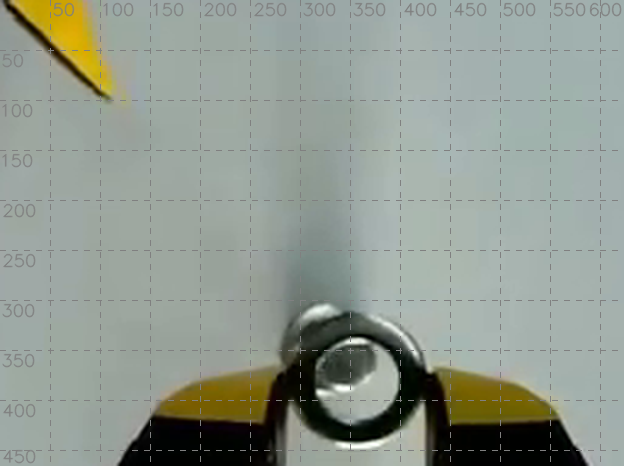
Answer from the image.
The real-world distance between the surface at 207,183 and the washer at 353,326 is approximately 122 mm.
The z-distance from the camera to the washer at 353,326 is 124 mm.
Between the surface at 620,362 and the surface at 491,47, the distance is 180 mm.
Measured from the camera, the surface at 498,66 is 245 mm away.
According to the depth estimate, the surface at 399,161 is 232 mm from the camera.
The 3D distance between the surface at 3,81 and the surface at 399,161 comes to 204 mm.
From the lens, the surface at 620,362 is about 222 mm away.
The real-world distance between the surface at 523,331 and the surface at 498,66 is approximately 135 mm.
